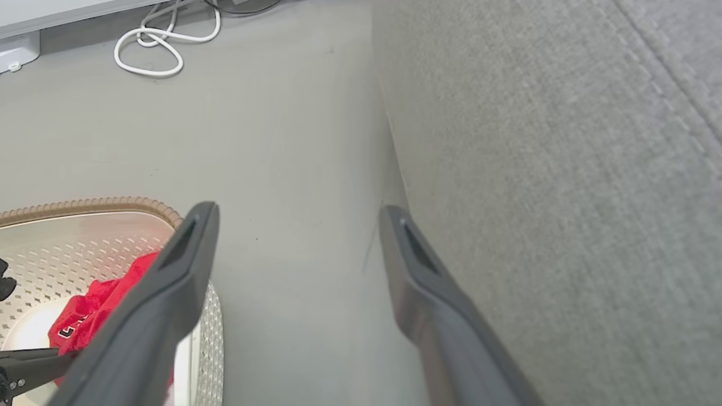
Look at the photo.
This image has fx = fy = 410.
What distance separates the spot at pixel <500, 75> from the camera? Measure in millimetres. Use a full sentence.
The distance from the camera to the spot at pixel <500, 75> is 171 millimetres.

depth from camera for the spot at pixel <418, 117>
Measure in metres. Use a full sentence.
Relative to the camera, the spot at pixel <418, 117> sits at a depth of 0.269 metres.

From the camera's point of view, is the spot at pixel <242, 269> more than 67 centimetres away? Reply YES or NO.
NO.

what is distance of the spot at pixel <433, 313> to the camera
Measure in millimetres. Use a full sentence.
The depth of the spot at pixel <433, 313> is 76 millimetres.

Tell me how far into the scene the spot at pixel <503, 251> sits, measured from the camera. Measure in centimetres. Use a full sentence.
The spot at pixel <503, 251> appears at a camera distance of 17.1 centimetres.

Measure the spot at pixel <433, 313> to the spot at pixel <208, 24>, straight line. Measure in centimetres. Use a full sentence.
The distance of the spot at pixel <433, 313> from the spot at pixel <208, 24> is about 74.0 centimetres.

